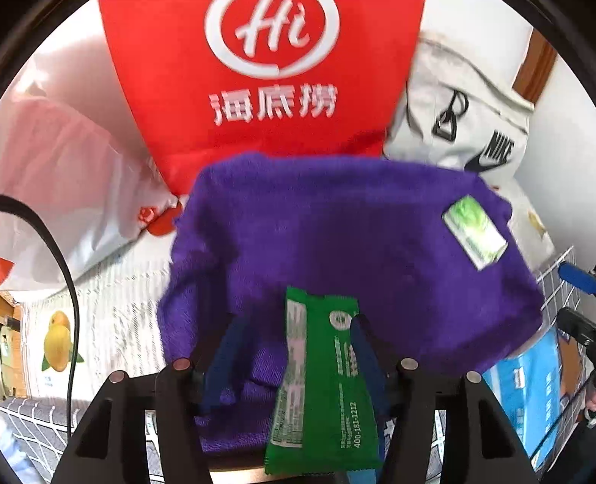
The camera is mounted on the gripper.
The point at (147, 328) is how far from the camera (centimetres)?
Roughly 15.1 cm

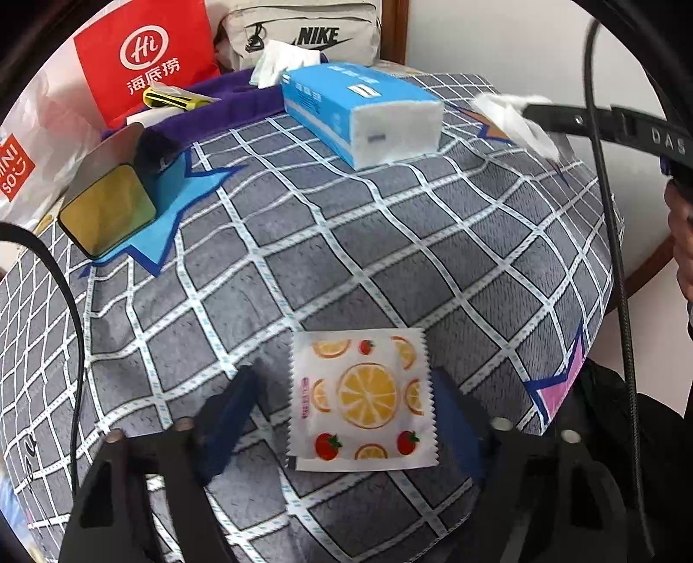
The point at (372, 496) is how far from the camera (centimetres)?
Roughly 8.9 cm

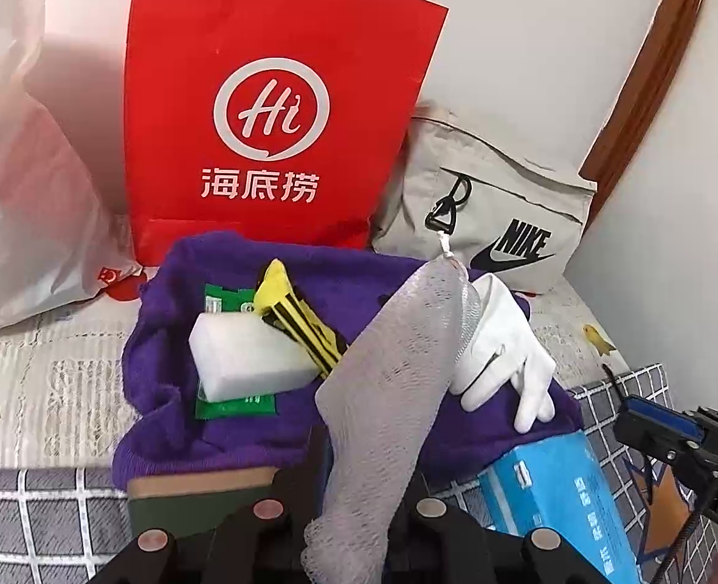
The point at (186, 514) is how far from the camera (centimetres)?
Roughly 13.0 cm

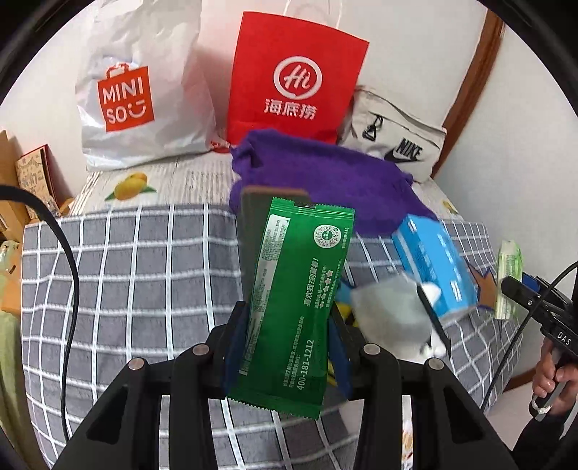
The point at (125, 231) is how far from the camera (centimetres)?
Roughly 21.2 cm

